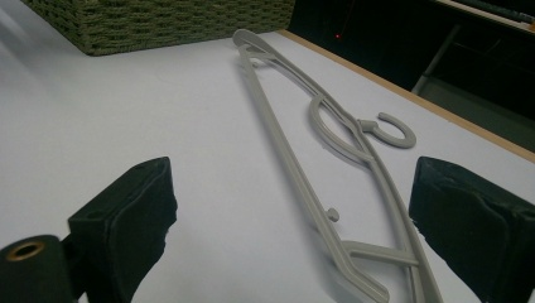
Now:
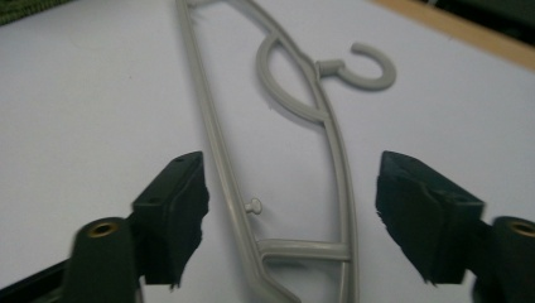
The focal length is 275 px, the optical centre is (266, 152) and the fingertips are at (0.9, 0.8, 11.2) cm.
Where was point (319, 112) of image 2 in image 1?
[366, 155]
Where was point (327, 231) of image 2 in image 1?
[389, 243]
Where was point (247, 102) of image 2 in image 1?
[307, 141]
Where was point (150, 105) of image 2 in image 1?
[227, 131]
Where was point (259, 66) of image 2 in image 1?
[313, 117]
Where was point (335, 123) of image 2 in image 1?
[380, 163]
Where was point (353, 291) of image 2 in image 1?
[433, 289]
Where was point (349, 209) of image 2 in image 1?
[407, 228]
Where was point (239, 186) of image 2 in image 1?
[317, 198]
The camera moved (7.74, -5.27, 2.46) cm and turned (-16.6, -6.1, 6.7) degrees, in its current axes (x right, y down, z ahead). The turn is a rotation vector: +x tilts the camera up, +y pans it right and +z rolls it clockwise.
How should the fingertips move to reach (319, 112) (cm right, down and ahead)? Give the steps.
In image 1: (366, 155)
Lens distortion: small
With the camera's turn undone = (366, 155) rotated by (16.6, 6.1, -6.7) degrees = (401, 57)
Parallax in x = 401 - 319 = 82 px
Pixels from centre = 401 - 266 = 135 px
Depth = (focal length · move right - pixels from centre · move ahead) / parallax = (275 · 7.74 - 135 · 2.46) / 82 = (2128.5 - 332.1) / 82 = 1796.4 / 82 = 21.9 cm
Right of the camera = (x - centre x) · depth / focal length = (319 - 266) · 21.9 / 275 = 4.2 cm
Down from the camera = (y - centre y) · depth / focal length = (112 - 152) · 21.9 / 275 = -3.2 cm
Offset = (right, down, depth) - fingertips = (4.2, -3.2, 21.9) - (0.9, 0.8, 11.2) = (3.3, -4.0, 10.7) cm
Between the fingers? no
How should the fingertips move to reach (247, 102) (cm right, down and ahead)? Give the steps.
In image 1: (307, 141)
Lens distortion: small
With the camera's turn undone = (307, 141) rotated by (16.6, 6.1, -6.7) degrees = (334, 50)
Parallax in x = 334 - 247 = 87 px
Pixels from centre = 334 - 266 = 68 px
Depth = (focal length · move right - pixels from centre · move ahead) / parallax = (275 · 7.74 - 68 · 2.46) / 87 = (2128.5 - 167.28) / 87 = 1961.22 / 87 = 22.5 cm
Right of the camera = (x - centre x) · depth / focal length = (247 - 266) · 22.5 / 275 = -1.6 cm
Down from the camera = (y - centre y) · depth / focal length = (102 - 152) · 22.5 / 275 = -4.1 cm
Offset = (right, down, depth) - fingertips = (-1.6, -4.1, 22.5) - (0.9, 0.8, 11.2) = (-2.5, -4.9, 11.3) cm
Between the fingers? no
